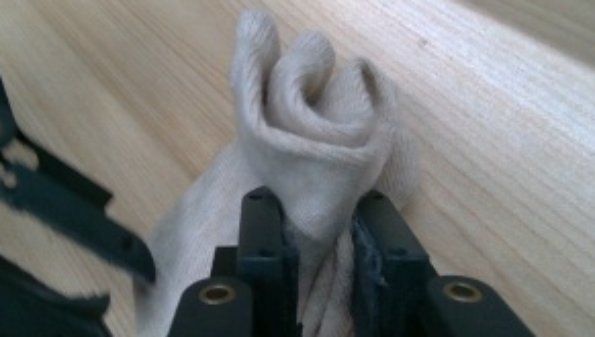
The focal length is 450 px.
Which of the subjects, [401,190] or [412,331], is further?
[401,190]

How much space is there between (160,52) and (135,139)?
0.04 m

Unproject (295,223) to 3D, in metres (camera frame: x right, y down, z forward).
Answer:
(0.000, 0.011, 0.085)

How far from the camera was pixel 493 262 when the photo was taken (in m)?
0.11

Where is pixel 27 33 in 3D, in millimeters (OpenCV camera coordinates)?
(-120, -60, 193)

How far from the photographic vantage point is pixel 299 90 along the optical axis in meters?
0.09

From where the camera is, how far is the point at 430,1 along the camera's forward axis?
13.5 centimetres

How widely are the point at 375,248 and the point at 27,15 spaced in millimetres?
202

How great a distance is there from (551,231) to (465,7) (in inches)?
2.61

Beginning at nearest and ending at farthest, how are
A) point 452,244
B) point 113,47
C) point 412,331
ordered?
1. point 412,331
2. point 452,244
3. point 113,47

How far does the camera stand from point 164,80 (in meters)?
0.16

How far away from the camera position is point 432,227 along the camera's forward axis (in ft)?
0.38

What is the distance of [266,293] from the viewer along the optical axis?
68 millimetres

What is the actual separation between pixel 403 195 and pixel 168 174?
0.252 ft

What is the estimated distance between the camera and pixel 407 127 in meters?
0.12

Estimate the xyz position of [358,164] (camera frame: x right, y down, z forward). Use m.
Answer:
(0.011, -0.001, 0.083)

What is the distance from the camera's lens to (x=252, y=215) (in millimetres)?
81

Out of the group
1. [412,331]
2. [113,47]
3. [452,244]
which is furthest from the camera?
[113,47]

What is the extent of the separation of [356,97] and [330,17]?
64mm

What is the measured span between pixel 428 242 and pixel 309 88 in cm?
5.1

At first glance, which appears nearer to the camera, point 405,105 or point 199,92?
point 405,105

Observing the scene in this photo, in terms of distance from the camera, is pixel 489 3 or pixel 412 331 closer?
pixel 412 331

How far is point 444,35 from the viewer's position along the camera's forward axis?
0.426 feet
